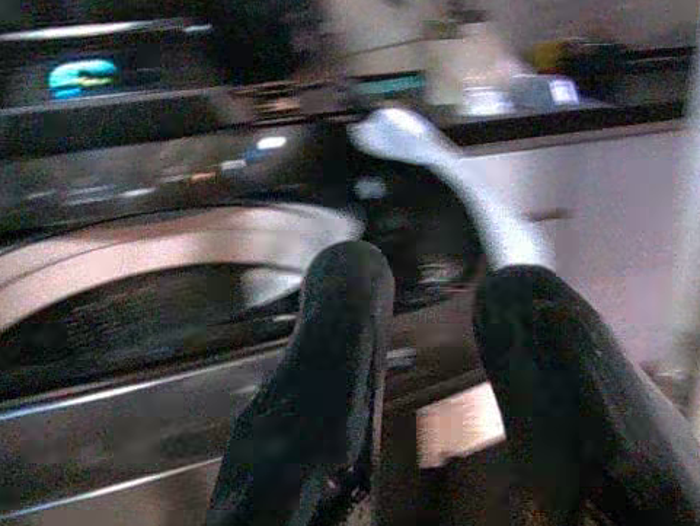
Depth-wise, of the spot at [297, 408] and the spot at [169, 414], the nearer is the spot at [297, 408].
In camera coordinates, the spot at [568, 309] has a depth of 3.1 inches.
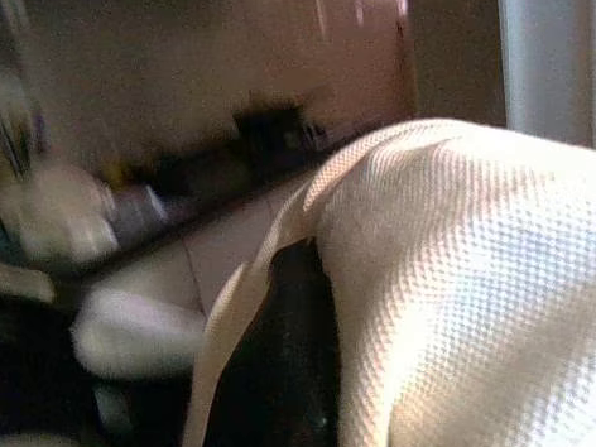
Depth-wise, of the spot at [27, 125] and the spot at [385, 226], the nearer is the spot at [385, 226].
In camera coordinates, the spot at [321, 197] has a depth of 4.0 inches.
